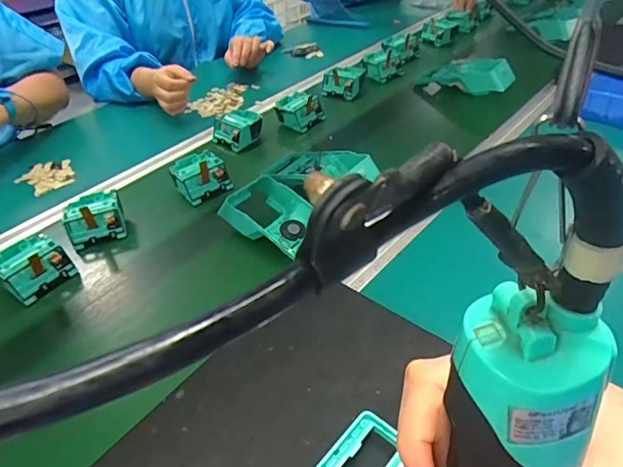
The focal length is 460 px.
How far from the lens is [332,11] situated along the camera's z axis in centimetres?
127.4

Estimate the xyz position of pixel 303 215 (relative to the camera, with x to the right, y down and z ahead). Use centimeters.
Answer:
(-1.2, -2.4, 63.7)

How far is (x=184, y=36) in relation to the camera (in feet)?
3.657

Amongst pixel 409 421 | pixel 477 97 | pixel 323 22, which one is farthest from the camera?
pixel 323 22

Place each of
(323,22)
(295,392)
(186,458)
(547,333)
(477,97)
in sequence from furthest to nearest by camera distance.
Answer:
(323,22), (477,97), (295,392), (186,458), (547,333)

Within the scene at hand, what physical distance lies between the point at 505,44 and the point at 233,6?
0.723 m

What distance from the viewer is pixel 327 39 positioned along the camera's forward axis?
1308 mm

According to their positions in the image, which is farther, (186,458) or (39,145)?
(39,145)

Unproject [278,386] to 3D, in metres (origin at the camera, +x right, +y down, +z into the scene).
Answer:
(-0.030, 0.140, 0.422)

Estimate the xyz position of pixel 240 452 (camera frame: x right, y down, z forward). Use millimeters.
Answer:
(-58, 179, 376)

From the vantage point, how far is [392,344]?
442 mm

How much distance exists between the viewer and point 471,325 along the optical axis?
0.428ft

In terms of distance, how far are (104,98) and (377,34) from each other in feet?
2.382

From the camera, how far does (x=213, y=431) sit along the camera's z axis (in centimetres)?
39.0

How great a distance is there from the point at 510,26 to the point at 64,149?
3.749 ft

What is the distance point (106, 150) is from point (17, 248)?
432 mm

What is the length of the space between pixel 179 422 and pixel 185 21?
3.262 feet

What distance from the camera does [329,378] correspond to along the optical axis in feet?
1.394

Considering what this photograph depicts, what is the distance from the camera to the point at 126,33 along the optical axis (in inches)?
41.20

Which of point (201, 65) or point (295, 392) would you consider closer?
point (295, 392)

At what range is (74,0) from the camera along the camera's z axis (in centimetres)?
100.4

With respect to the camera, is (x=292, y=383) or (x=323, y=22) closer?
(x=292, y=383)

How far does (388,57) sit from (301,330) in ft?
2.392
